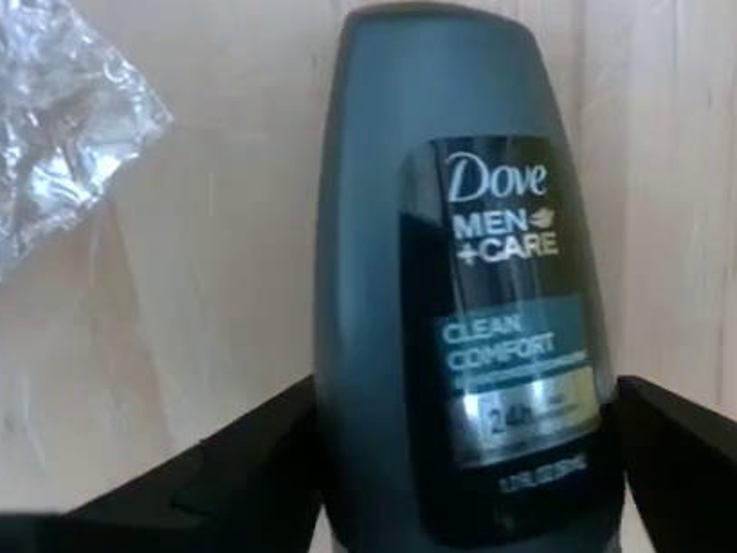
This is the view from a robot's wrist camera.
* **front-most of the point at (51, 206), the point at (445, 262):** point at (445, 262)
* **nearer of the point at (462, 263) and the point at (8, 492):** point at (462, 263)
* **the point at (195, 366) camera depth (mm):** 107
